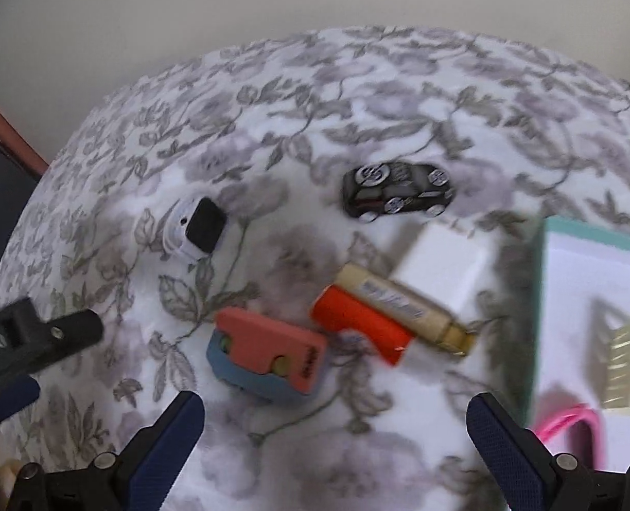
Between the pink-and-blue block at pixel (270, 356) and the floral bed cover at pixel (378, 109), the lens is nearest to the pink-and-blue block.
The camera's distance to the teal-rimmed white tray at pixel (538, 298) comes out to 5.1 inches.
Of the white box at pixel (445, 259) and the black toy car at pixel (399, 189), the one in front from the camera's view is the white box.
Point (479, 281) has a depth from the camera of 6.6 inches.
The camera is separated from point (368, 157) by 9.1 inches.
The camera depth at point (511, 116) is 8.5 inches.
